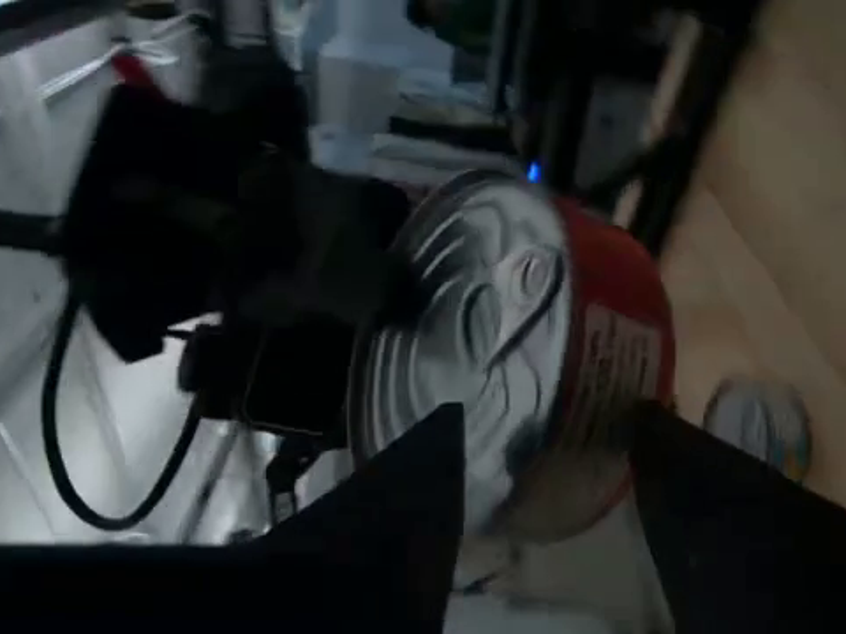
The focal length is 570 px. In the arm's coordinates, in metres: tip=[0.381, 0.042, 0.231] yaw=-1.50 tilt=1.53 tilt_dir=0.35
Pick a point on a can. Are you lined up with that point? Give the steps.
Can: at (492, 335)
Going straight down, the gripper lands at: (549, 416)
Error right in the picture ≈ 0.004 m
Error up in the picture ≈ 0.018 m
Picture right, in the arm's axes = (cos(yaw), sin(yaw)) = (cos(-1.50), sin(-1.50)) = (0.071, -0.997)
Picture up, in the arm's axes = (-sin(yaw), cos(yaw)) = (0.997, 0.071)
Move = error right × picture right + error up × picture up = 0.004 × (0.071, -0.997) + 0.018 × (0.997, 0.071) = (0.018, -0.003) m
Target = tip + move = (0.381, 0.042) + (0.018, -0.003) = (0.399, 0.039) m
Distance to move = √(0.018² + (-0.003)²) = 0.018 m
Lined up (within 0.02 m)? 0.018 < 0.02, so yes
